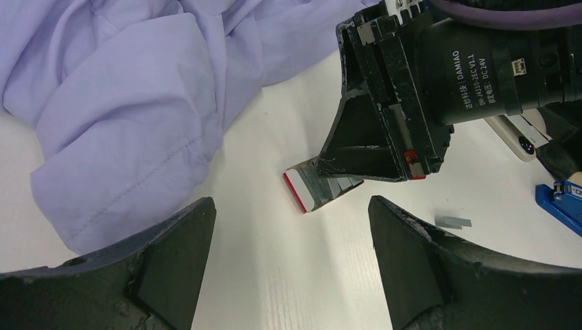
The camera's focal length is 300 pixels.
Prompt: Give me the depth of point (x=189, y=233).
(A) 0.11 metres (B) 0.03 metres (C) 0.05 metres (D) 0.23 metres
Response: A

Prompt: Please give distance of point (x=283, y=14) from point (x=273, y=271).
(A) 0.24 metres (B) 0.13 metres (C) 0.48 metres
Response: A

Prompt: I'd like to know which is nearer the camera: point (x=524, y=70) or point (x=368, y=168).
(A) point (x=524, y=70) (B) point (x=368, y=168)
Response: A

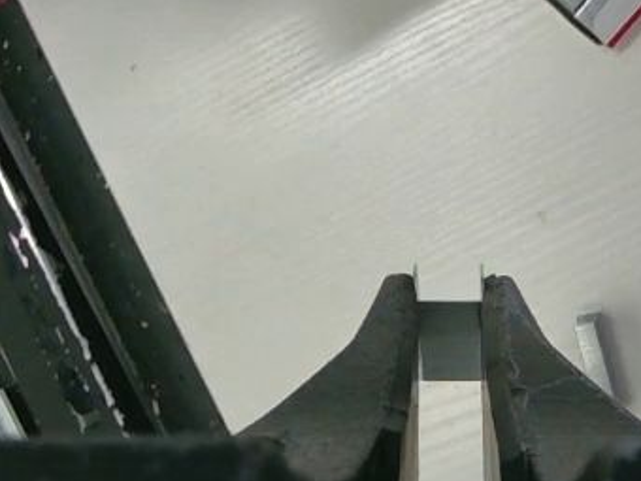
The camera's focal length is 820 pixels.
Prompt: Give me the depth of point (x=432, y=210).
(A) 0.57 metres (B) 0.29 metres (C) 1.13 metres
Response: B

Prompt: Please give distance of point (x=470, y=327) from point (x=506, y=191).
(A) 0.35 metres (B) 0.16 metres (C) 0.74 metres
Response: B

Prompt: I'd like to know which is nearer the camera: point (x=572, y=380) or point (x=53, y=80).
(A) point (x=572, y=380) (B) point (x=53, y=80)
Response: A

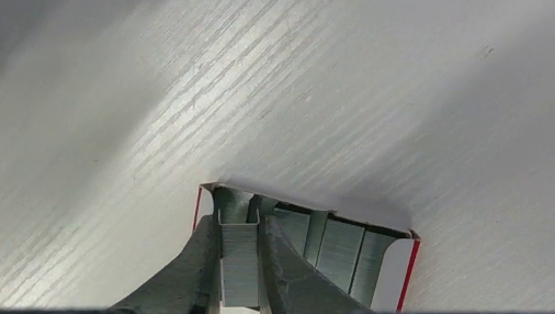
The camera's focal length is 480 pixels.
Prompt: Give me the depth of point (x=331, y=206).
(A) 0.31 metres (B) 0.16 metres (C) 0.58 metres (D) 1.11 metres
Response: B

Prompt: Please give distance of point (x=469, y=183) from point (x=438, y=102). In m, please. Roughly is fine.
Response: 0.03 metres

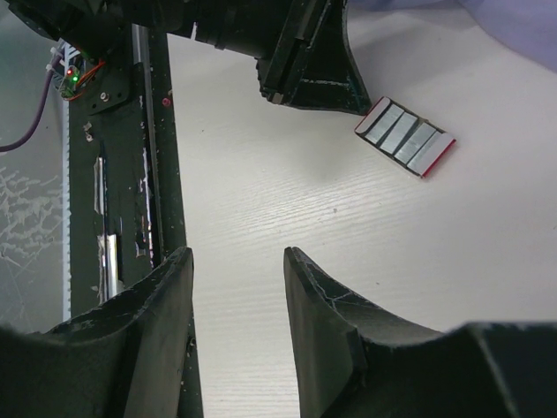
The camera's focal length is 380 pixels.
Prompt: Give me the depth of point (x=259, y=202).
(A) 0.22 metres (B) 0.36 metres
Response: B

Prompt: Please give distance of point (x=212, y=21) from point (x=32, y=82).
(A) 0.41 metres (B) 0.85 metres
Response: A

